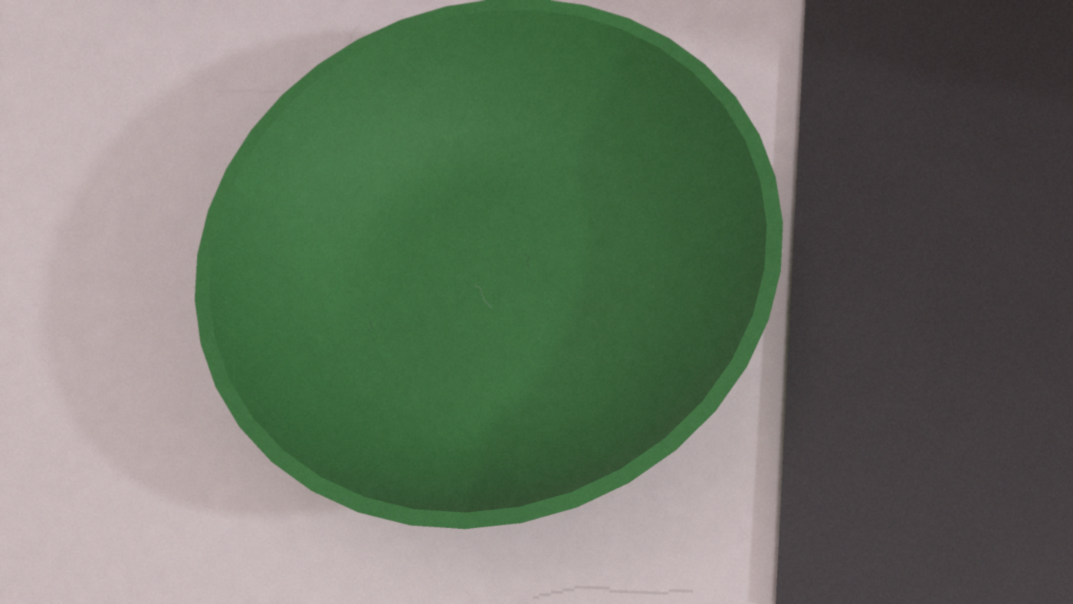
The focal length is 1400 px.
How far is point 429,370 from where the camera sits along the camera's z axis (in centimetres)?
28.1

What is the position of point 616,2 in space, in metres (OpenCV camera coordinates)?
(0.018, -0.068, 0.319)

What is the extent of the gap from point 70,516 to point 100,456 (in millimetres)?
13

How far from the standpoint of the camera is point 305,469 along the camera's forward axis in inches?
9.98

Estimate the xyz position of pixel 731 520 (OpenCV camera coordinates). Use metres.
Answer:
(0.037, 0.041, 0.262)

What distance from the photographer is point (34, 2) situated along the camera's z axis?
0.348 m

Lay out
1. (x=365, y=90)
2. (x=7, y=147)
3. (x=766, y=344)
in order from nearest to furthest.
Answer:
(x=766, y=344) < (x=365, y=90) < (x=7, y=147)

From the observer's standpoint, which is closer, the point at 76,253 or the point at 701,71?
the point at 701,71

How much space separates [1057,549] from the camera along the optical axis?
0.247 meters

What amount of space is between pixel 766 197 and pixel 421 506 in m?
0.086

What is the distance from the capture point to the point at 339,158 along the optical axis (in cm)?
29.8

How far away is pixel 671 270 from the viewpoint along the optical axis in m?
0.280

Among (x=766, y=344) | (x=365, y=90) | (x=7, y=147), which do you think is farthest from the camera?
(x=7, y=147)

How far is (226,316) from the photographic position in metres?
0.274

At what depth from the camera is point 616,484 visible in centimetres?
24.3

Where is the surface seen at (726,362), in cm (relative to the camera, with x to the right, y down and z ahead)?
(3.4, 1.1, 25.1)

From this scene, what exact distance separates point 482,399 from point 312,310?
0.134 feet

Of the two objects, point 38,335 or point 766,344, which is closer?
point 766,344

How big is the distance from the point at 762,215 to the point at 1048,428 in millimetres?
65

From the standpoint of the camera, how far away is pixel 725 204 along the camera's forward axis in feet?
0.899

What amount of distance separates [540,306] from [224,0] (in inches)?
4.71

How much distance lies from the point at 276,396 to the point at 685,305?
0.267 feet
